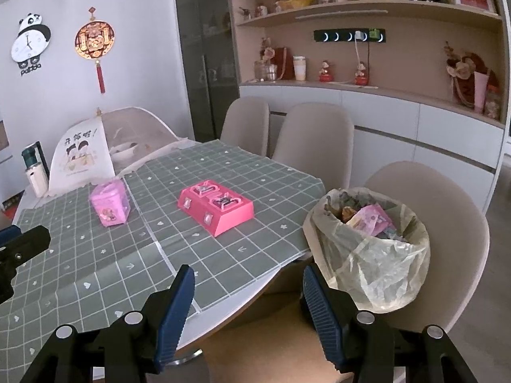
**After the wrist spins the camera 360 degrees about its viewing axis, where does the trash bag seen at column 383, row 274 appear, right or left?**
right

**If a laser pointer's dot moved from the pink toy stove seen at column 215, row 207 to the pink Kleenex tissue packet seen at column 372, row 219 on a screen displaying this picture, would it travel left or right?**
right

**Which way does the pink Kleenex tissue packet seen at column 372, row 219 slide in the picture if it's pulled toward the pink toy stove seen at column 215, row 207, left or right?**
left

